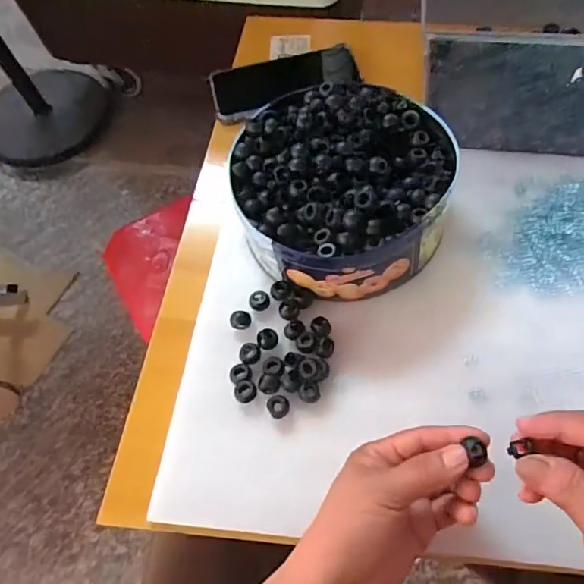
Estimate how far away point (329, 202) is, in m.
0.397
